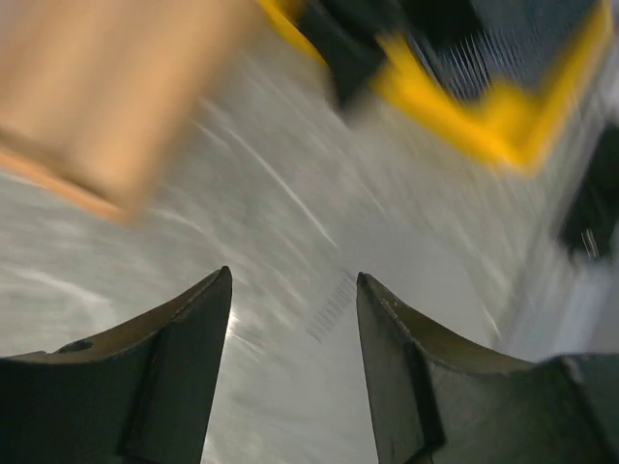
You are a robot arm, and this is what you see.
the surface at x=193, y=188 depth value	468 millimeters
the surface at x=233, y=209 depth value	467 millimeters
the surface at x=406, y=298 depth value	460 millimeters
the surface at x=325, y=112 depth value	497 millimeters
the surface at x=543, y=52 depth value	472 millimeters
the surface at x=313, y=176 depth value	481 millimeters
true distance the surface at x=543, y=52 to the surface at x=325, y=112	283 millimeters
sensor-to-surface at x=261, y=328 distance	445 millimeters
